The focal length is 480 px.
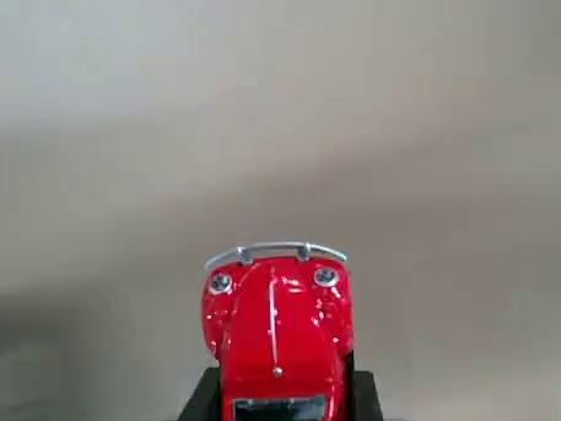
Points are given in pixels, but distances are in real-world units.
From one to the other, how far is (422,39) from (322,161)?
129 millimetres

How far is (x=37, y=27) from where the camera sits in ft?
1.250

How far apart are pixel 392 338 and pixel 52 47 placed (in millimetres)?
386

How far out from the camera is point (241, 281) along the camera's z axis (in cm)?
14.2

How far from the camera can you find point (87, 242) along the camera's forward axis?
1.394 ft

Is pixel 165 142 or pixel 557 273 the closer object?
pixel 165 142

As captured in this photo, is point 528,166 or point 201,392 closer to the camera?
point 201,392

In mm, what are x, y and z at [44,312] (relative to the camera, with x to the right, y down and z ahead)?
(-212, 93, 440)

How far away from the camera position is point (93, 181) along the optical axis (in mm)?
412

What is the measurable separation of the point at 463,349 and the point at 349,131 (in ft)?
0.816

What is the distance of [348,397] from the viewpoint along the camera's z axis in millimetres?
133

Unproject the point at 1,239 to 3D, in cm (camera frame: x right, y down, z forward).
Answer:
(-23.7, 2.6, 42.2)

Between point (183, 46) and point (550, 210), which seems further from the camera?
point (550, 210)

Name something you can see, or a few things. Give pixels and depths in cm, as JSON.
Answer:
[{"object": "red toy car", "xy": [282, 373], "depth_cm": 12.7}]

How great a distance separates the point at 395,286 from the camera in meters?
0.443

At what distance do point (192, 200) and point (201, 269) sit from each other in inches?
2.51

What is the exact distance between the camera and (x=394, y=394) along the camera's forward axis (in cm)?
47.3

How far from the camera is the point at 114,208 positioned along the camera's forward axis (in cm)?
41.8
